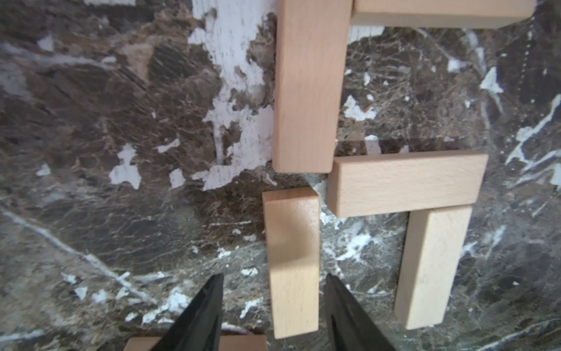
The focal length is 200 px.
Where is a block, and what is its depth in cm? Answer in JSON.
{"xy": [291, 207], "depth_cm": 10.0}
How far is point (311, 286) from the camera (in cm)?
11.5
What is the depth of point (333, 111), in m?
0.090
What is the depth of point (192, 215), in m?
0.109
